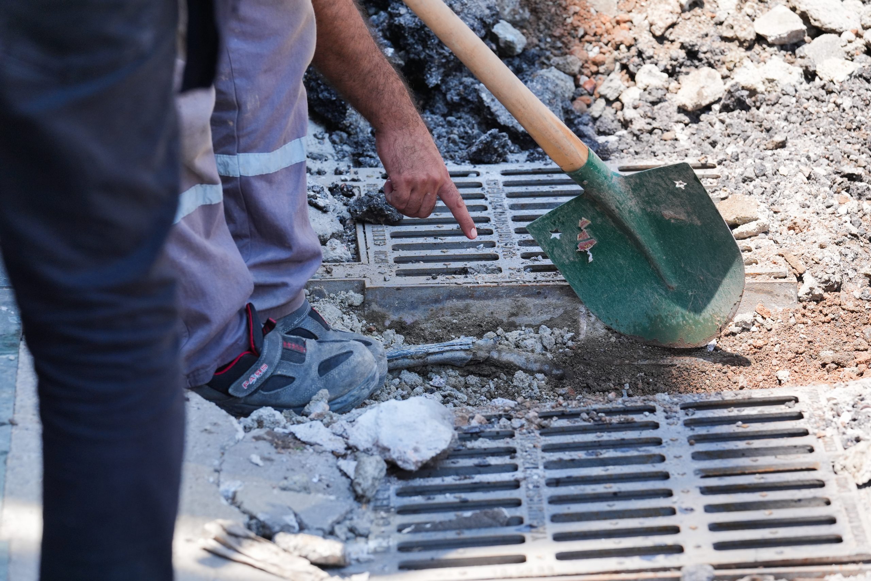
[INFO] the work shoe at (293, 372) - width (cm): 10
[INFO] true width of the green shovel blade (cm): 26
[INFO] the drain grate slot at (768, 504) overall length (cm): 15
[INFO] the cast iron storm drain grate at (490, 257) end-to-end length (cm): 75
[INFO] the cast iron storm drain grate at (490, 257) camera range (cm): 199
